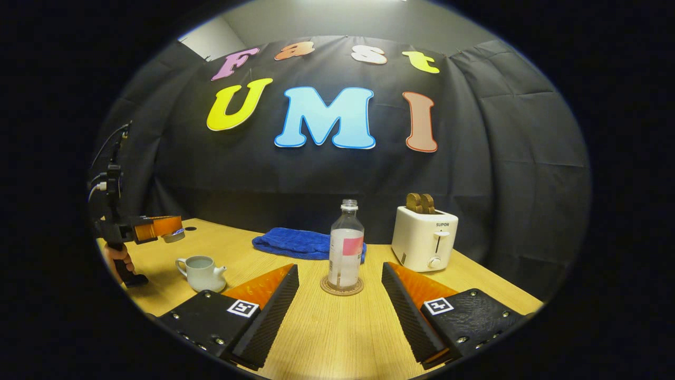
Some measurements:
For this image, is the blue towel seen at 295,243 less than 8 inches away from the camera?
No

Compute the norm of the vector from the white toaster seen at 425,245 to the round coaster seen at 342,287. I need it in inches. A rough figure will do.
Estimated: 8 inches.

I'd like to know how much farther the white toaster seen at 425,245 is than the spot at 308,291 from where the camera is. I need it in inches. A rough figure will do.
Approximately 2 inches.

